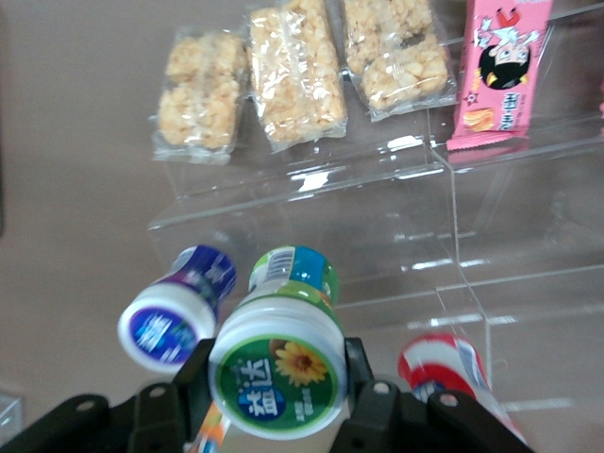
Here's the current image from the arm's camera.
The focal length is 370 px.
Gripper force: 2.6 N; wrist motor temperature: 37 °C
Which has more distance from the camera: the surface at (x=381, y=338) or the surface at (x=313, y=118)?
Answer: the surface at (x=381, y=338)
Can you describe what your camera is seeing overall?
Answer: A clear plastic display stand holds wrapped snacks along its upper part, including pale, crispy-looking bars and a pink packet with a cartoon face. Below them are some round containers with colourful labels, and black gripper fingers reach in from the bottom edge. The background is a plain greyish-brown surface.
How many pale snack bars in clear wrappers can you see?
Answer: Three bars
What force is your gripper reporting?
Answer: 2.6 N
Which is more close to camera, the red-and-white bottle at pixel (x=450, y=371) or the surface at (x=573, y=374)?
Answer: the red-and-white bottle at pixel (x=450, y=371)
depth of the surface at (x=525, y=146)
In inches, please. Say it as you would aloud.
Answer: eleven inches
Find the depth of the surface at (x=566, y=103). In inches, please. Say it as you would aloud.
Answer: twelve inches
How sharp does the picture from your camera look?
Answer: The picture is a little soft and blurry, though the larger shapes are still easy to make out.
